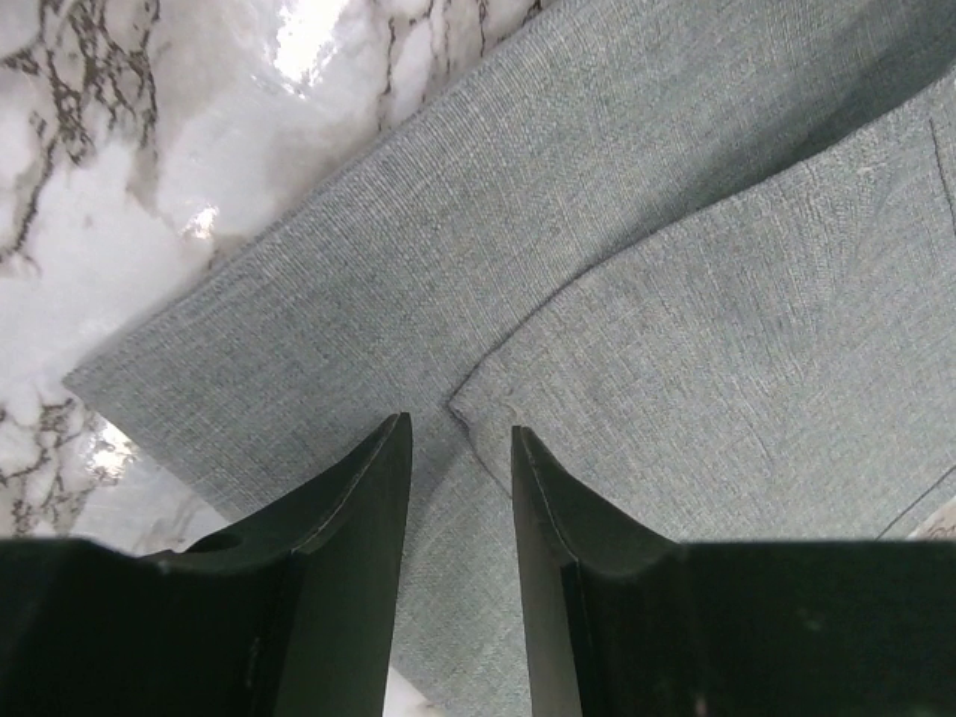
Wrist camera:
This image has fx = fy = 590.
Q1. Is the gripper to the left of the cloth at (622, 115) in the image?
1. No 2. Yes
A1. 2

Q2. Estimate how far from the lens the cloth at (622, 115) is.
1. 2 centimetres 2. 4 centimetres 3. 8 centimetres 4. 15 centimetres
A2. 4

